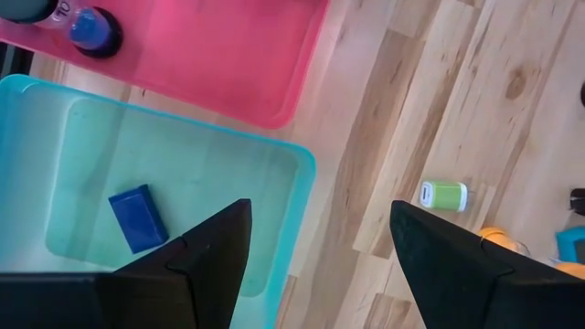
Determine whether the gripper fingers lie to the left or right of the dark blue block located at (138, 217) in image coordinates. Right.
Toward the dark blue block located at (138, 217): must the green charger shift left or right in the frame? Left.
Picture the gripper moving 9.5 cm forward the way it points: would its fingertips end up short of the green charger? Yes.
